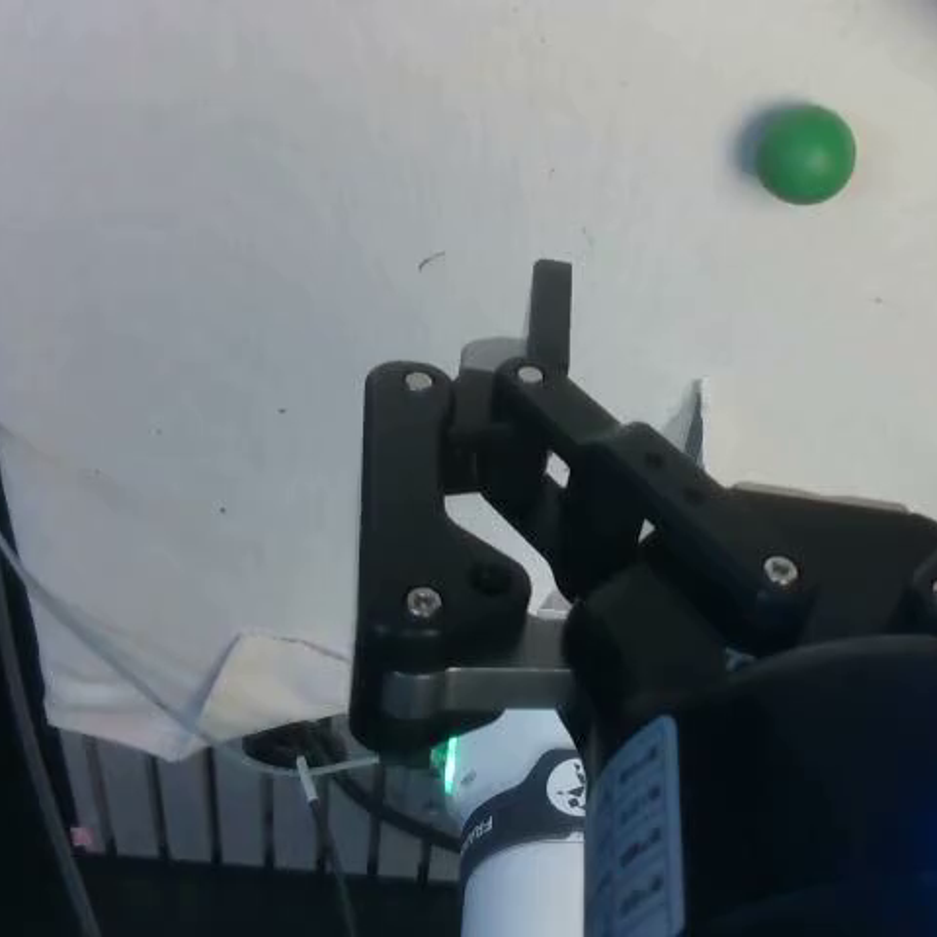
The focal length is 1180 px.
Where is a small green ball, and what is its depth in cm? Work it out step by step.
Position in the image: (805, 157)
Opposite edges: (762, 140), (851, 170)
Apparent size = √((851 - 762)² + (170 - 140)²) = 94 px
Physical size ≈ 4.0 cm
Distance = focal length × physical size / apparent size = 1180 × 4.0 / 94 = 50.2 cm
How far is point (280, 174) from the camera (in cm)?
55.3
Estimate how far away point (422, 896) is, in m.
0.954
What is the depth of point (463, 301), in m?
0.599
